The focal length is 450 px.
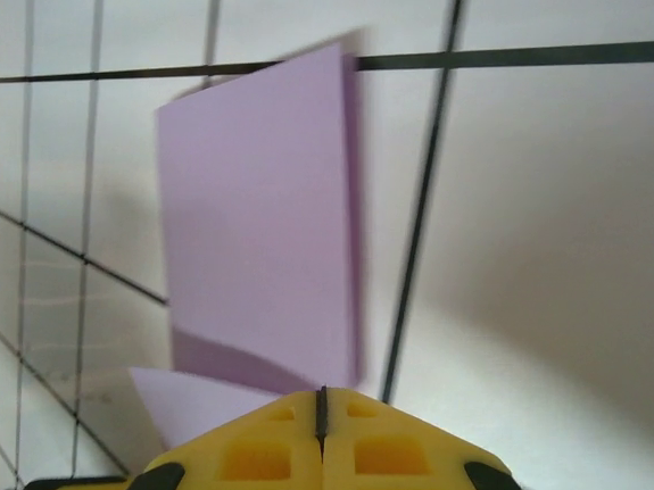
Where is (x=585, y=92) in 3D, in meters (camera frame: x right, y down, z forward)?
(0.055, -0.032, 0.097)

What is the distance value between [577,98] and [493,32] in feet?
0.09

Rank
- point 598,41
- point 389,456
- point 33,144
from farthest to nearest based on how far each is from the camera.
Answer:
point 33,144 → point 598,41 → point 389,456

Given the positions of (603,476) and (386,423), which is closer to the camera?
(386,423)

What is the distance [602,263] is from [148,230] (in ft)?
0.59

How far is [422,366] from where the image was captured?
0.401 feet

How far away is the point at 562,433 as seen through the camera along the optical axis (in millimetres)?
101

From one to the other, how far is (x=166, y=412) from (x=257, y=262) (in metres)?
0.10

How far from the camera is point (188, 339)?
0.19 m

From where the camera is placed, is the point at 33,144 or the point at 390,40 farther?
the point at 33,144

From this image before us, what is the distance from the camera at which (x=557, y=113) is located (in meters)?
0.10

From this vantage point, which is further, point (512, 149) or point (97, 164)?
point (97, 164)

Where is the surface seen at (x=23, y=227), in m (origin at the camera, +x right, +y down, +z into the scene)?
(-0.217, -0.012, 0.312)

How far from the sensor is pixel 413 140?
121 millimetres

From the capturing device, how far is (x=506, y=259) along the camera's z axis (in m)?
0.11

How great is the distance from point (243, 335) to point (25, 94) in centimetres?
25.7

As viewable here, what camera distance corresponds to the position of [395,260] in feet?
0.41

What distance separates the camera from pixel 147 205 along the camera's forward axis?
206mm

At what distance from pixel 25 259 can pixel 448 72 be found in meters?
0.32

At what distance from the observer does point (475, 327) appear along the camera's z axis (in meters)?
0.11

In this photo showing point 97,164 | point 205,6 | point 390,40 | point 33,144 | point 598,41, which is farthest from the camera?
point 33,144

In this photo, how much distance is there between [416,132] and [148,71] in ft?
0.46

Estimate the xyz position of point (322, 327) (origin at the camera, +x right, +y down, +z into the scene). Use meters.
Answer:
(-0.002, 0.027, 0.143)
